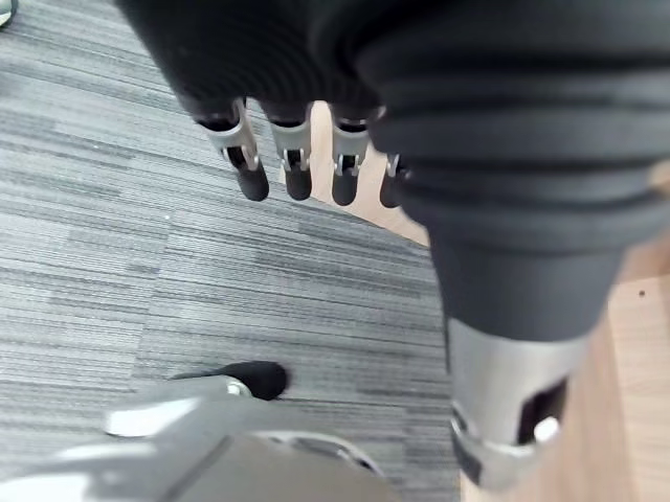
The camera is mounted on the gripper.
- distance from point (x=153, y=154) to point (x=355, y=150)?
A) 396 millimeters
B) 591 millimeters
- B
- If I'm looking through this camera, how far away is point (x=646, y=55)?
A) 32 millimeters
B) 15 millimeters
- A
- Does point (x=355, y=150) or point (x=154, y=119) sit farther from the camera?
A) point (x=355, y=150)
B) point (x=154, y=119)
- B
